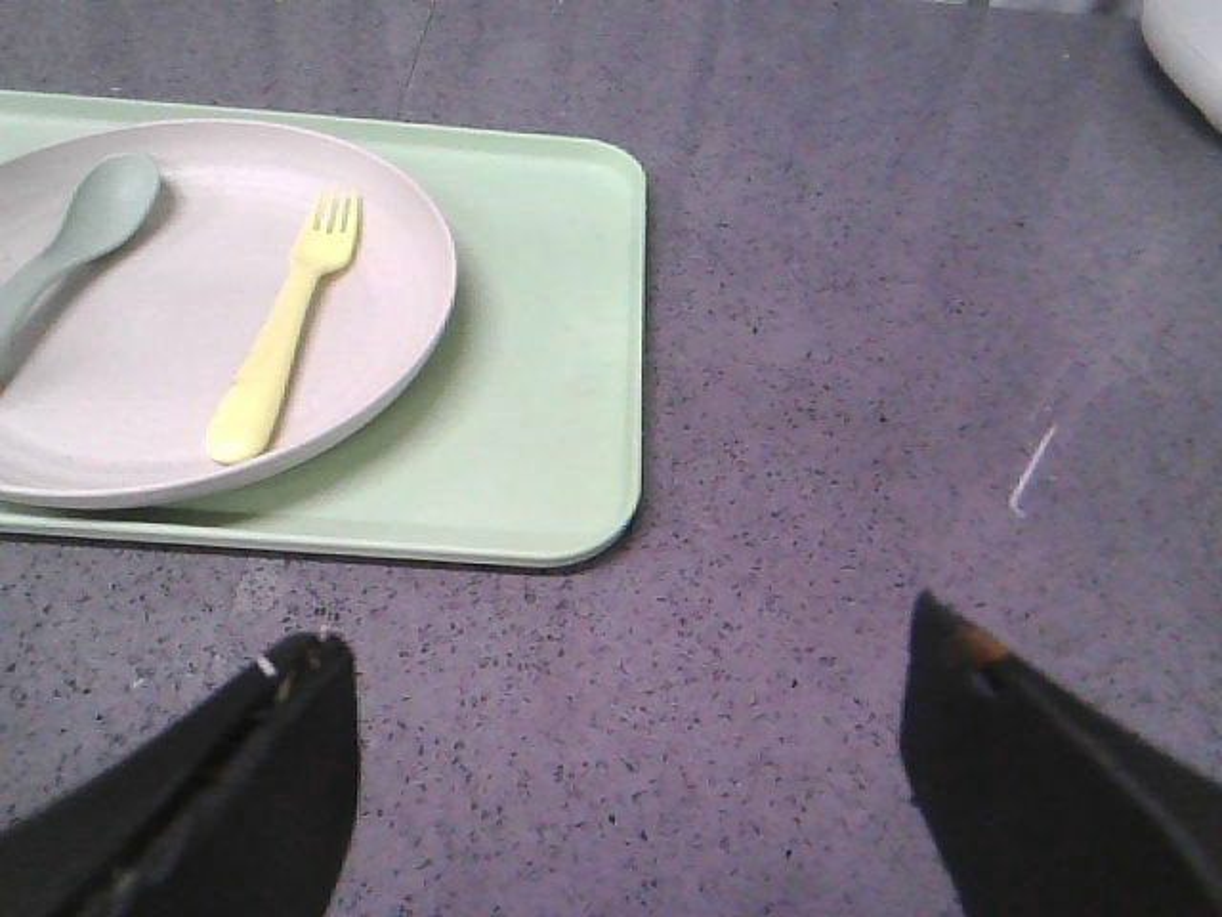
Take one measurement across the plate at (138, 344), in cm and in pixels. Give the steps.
Physical span ≈ 17.2 cm
Edges: (39, 313), (449, 313)
Span in the image = 449 − 39 = 410 px
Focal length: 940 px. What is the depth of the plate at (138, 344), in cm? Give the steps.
Distance from the camera = focal length × physical span ÷ span in the image = 940 × 17.2 ÷ 410 = 39.4 cm
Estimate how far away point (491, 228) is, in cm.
45.1
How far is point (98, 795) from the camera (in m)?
0.078
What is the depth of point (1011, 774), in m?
0.088
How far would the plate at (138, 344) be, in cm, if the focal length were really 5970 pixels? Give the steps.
Distance from the camera = focal length × physical span ÷ span in the image = 5970 × 17.2 ÷ 410 = 250.4 cm
